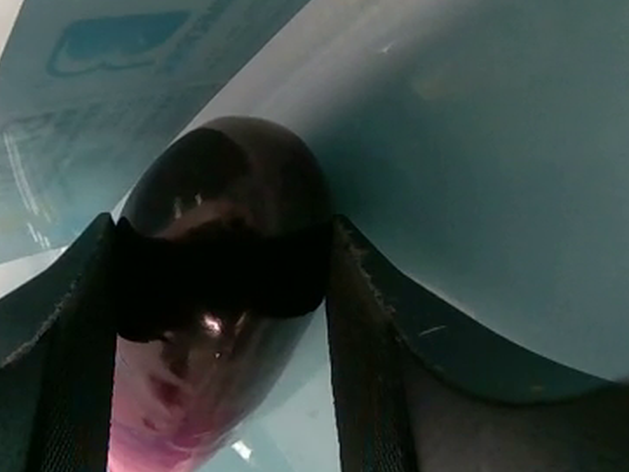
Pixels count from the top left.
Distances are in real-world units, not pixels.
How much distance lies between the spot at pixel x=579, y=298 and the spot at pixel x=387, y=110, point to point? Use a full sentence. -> The straight-line distance between the spot at pixel x=579, y=298 and the spot at pixel x=387, y=110 is 45 mm.
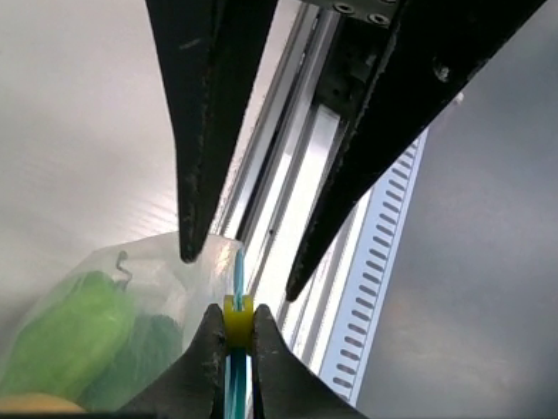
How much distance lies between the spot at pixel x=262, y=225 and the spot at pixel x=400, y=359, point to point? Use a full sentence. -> The straight-line distance between the spot at pixel x=262, y=225 and the spot at pixel x=400, y=359 is 162 mm.
